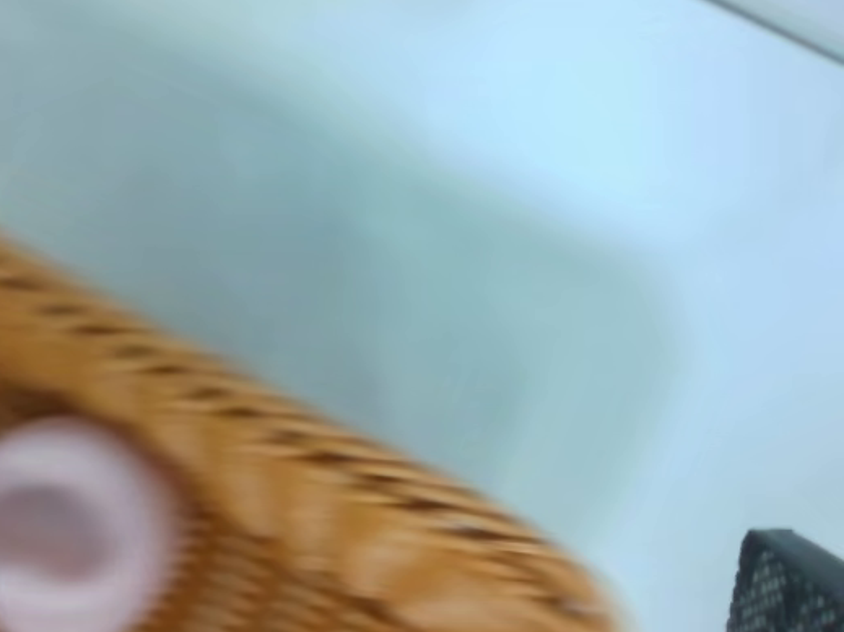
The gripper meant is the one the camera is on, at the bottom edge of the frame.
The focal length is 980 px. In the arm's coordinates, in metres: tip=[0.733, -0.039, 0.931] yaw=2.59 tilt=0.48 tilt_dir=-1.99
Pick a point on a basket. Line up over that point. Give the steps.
Basket: pixel (340, 584)
Going straight down, the gripper lands at: (373, 519)
Gap right in the image ≈ -0.012 m
Gap up in the image ≈ -0.027 m
Image right, in the arm's axes = (cos(yaw), sin(yaw)) = (cos(2.59), sin(2.59)) = (-0.852, 0.524)
Image up, in the arm's axes = (-sin(yaw), cos(yaw)) = (-0.524, -0.852)
Move = gap right × image right + gap up × image up = -0.012 × (-0.852, 0.524) + (-0.027) × (-0.524, -0.852) = (0.024, 0.017) m
Goal = tip + move = (0.733, -0.039) + (0.024, 0.017) = (0.757, -0.022) m
Length of the move = √(0.024² + 0.017²) = 0.029 m
Lined up before moving (within 0.02 m)? 0.029 ≥ 0.02, so no
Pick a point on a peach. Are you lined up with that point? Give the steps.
Peach: pixel (60, 530)
Going straight down, the gripper lands at: (373, 519)
Gap right in the image ≈ -0.091 m
Gap up in the image ≈ -0.007 m
Image right, in the arm's axes = (cos(yaw), sin(yaw)) = (cos(2.59), sin(2.59)) = (-0.852, 0.524)
Image up, in the arm's axes = (-sin(yaw), cos(yaw)) = (-0.524, -0.852)
Move = gap right × image right + gap up × image up = -0.091 × (-0.852, 0.524) + (-0.007) × (-0.524, -0.852) = (0.081, -0.042) m
Goal = tip + move = (0.733, -0.039) + (0.081, -0.042) = (0.814, -0.081) m
Length of the move = √(0.081² + (-0.042)²) = 0.091 m
Lined up (within 0.02 m)? 0.091 ≥ 0.02, so no
